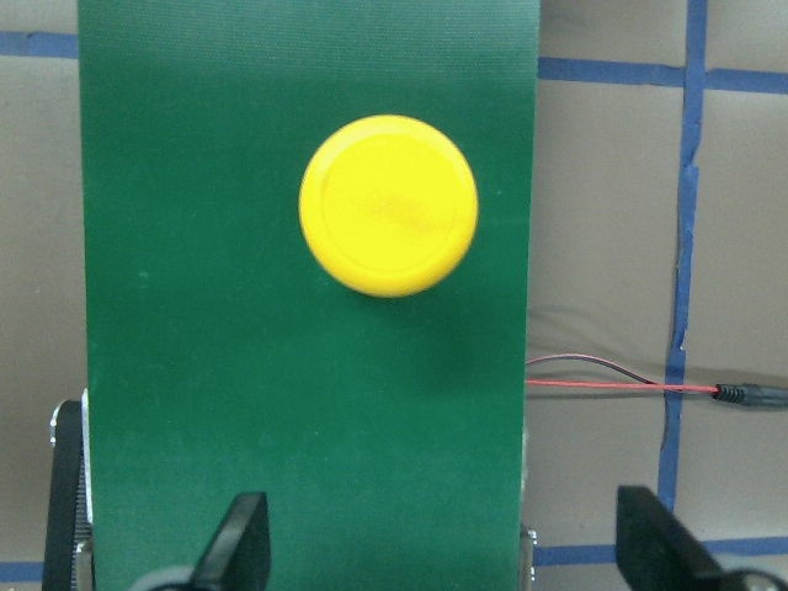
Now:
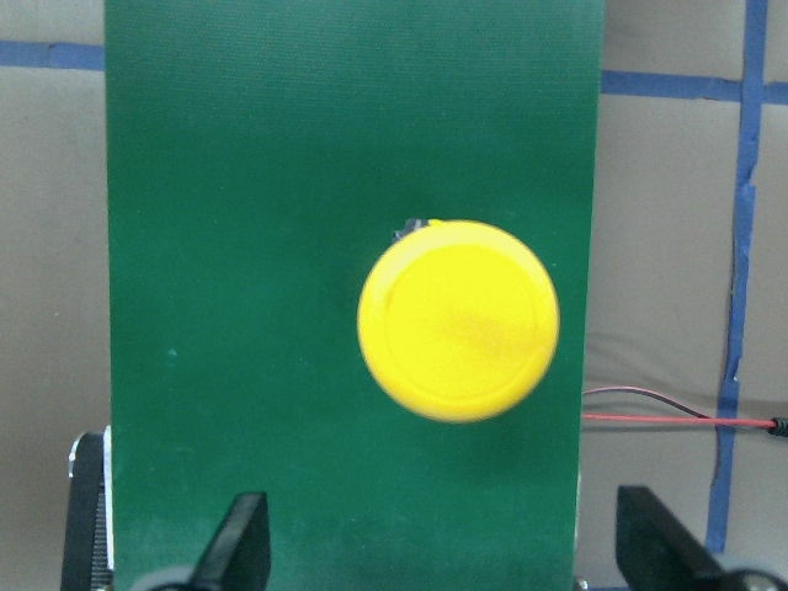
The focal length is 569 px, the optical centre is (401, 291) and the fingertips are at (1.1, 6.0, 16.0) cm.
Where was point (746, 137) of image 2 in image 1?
[689, 120]
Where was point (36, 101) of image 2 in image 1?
[16, 88]
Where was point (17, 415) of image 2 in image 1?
[0, 386]
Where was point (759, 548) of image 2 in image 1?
[708, 508]
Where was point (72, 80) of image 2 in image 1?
[50, 68]
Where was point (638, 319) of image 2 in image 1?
[587, 291]
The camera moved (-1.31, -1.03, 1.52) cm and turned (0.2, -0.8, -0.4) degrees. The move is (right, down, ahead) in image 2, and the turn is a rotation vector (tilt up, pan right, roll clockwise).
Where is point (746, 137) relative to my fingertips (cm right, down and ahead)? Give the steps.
Same point in image 1: (689, 120)
Lens distortion: small
Without the rotation = (689, 120) rotated by (-0.2, 0.8, 0.4) degrees = (700, 123)
Parallax in x = 700 − 746 = -46 px
Pixels from centre = 700 − 401 = 299 px
Depth = (focal length × move right − pixels from centre × move ahead) / parallax = (569 × (-1.31) − 299 × 1.52) / (-46) = (-745.39 − 454.48) / (-46) = -1199.87 / (-46) = 26.1 cm
Right of the camera = (x − centre x) × depth / focal length = (746 − 401) × 26.1 / 569 = 15.8 cm
Down from the camera = (y − centre y) × depth / focal length = (137 − 291) × 26.1 / 569 = -7.1 cm
Offset = (right, down, depth) − fingertips = (15.8, -7.1, 26.1) − (1.1, 6.0, 16.0) = (14.7, -13.1, 10.1) cm
Between the fingers? no
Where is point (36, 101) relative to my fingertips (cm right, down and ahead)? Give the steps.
Same point in image 1: (16, 88)
Lens distortion: small
Without the rotation = (16, 88) rotated by (-0.2, 0.8, 0.4) degrees = (29, 89)
Parallax in y = 89 − 101 = -12 px
Pixels from centre = 89 − 291 = -202 px
Depth = (focal length × move down − pixels from centre × move ahead) / parallax = (569 × (-1.03) − (-202) × 1.52) / (-12) = (-586.07 − (-307.04)) / (-12) = -279.03 / (-12) = 23.3 cm
Right of the camera = (x − centre x) × depth / focal length = (36 − 401) × 23.3 / 569 = -14.9 cm
Down from the camera = (y − centre y) × depth / focal length = (101 − 291) × 23.3 / 569 = -7.8 cm
Offset = (right, down, depth) − fingertips = (-14.9, -7.8, 23.3) − (1.1, 6.0, 16.0) = (-16.0, -13.8, 7.3) cm
Between the fingers? no
